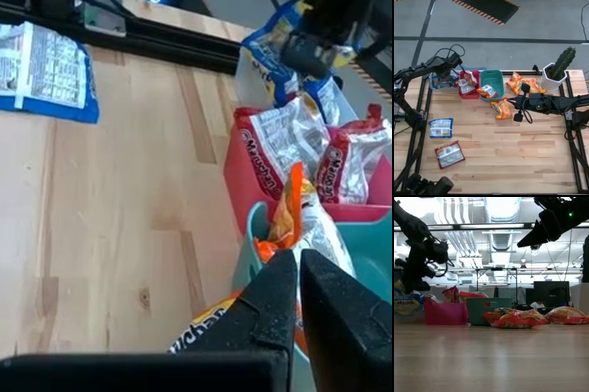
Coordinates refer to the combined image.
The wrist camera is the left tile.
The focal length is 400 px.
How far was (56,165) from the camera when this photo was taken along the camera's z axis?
0.398m

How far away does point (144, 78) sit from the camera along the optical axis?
540 millimetres

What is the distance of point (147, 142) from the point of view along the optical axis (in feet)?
1.491

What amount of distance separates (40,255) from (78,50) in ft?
0.858

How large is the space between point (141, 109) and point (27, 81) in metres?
0.116

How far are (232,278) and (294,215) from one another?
0.284 feet

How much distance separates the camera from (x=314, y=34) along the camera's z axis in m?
0.410

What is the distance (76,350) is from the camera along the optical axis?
286mm

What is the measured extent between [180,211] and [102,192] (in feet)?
0.236

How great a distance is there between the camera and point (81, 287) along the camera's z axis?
320mm

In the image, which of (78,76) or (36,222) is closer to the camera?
(36,222)

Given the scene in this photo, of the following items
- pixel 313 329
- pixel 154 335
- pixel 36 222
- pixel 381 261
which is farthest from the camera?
pixel 381 261

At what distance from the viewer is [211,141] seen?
487mm

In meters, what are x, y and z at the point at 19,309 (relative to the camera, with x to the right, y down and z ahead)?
(-0.118, 0.077, 0.297)

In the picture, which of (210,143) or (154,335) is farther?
(210,143)

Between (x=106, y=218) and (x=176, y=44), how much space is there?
1.080ft

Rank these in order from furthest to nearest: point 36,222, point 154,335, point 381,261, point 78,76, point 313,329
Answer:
point 78,76 → point 381,261 → point 36,222 → point 154,335 → point 313,329

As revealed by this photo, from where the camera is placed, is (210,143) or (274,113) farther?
(210,143)

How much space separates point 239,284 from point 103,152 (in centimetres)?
19.5

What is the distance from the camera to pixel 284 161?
0.399m

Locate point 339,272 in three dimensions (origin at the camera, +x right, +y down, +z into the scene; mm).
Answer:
(32, 17, 86)

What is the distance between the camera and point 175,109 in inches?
20.11

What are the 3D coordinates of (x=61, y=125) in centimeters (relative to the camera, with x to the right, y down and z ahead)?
(-13.1, -6.9, 43.5)
